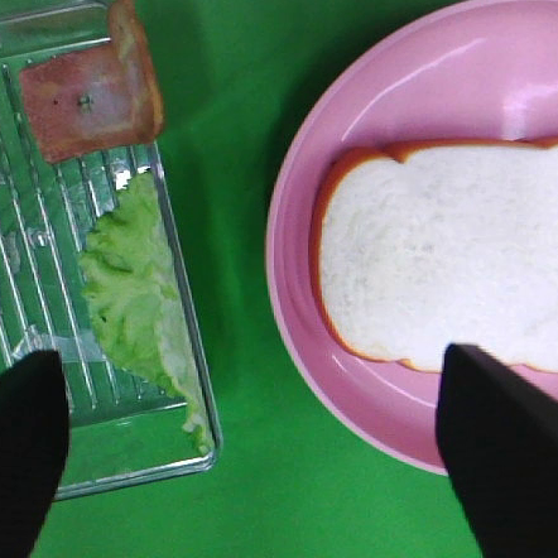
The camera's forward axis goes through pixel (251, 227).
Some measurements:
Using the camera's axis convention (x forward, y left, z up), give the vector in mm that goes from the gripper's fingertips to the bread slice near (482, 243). (142, -98, 25)
